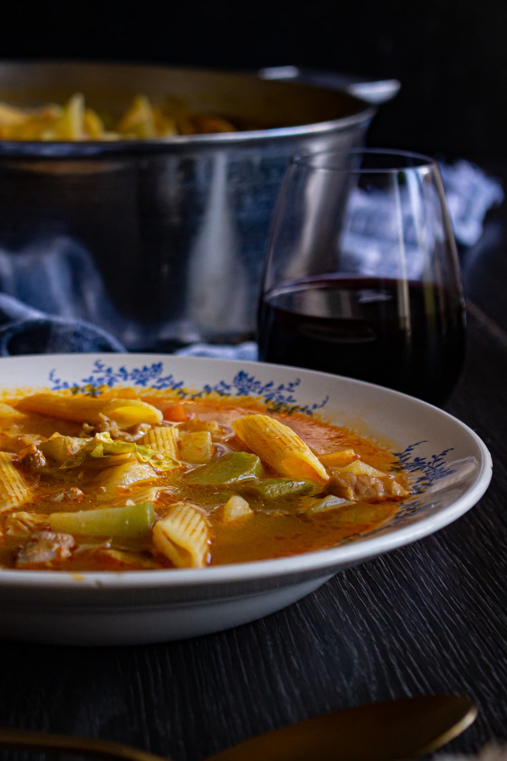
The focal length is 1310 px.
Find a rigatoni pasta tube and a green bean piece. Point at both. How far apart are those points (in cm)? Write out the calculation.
Rigatoni pasta tube: pixel (92, 409), depth ≈ 47.1 cm
Green bean piece: pixel (106, 521), depth ≈ 38.5 cm
Gap across the image ≈ 3.4 cm
Depth gap = 47.1 - 38.5 = 8.6 cm
Distance = sqrt(gap across the image^2 + depth gap^2) = sqrt(3.4^2 + 8.6^2) = 9.2 cm
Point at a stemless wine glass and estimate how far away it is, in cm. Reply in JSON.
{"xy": [365, 272], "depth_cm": 52.7}
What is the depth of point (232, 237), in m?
0.645
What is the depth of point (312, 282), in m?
0.530
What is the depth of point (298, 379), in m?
0.492
